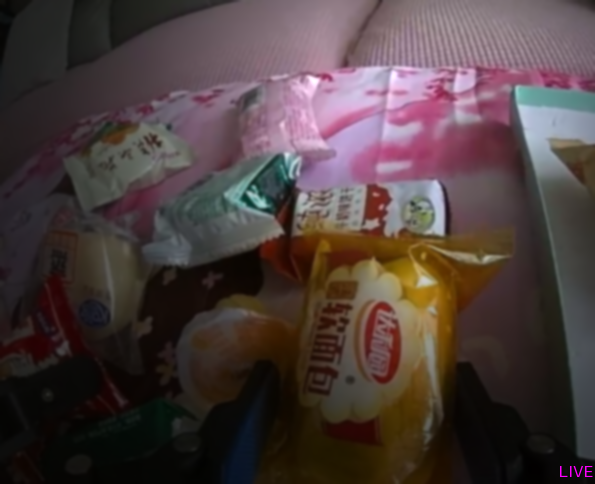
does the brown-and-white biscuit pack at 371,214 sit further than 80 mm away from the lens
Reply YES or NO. YES
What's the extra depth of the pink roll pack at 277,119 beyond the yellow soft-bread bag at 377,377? 130 mm
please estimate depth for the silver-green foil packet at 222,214 152 mm
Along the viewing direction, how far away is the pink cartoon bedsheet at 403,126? 231 mm
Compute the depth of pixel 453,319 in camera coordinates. 104 mm
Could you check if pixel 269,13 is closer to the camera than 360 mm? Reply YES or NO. NO
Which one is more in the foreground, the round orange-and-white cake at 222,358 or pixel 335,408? pixel 335,408
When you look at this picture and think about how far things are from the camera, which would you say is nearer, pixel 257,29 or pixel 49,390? pixel 49,390
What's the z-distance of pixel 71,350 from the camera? 140 mm
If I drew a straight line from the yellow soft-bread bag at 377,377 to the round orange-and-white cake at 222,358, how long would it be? 56 mm
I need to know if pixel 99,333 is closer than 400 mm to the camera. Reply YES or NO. YES
